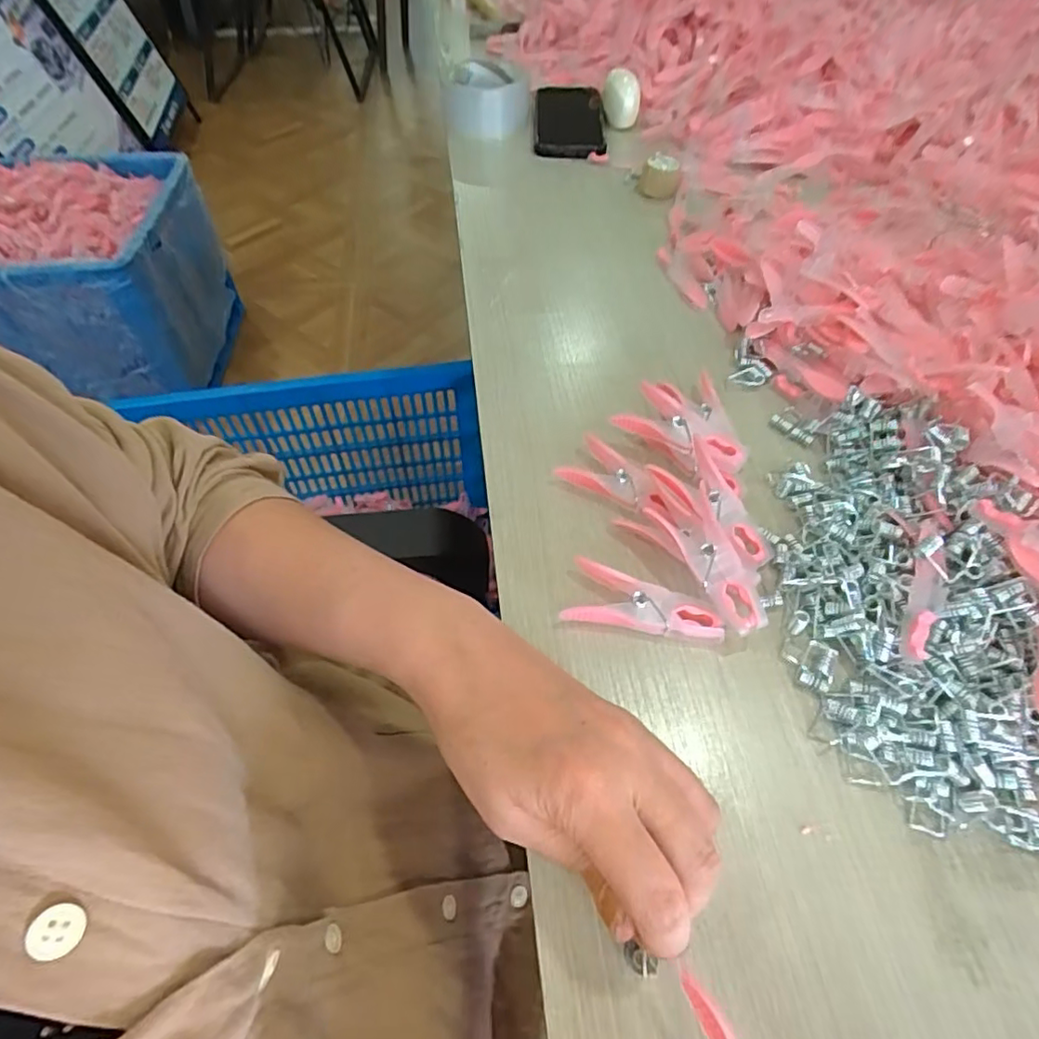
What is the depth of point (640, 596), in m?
0.292
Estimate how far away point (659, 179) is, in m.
0.513
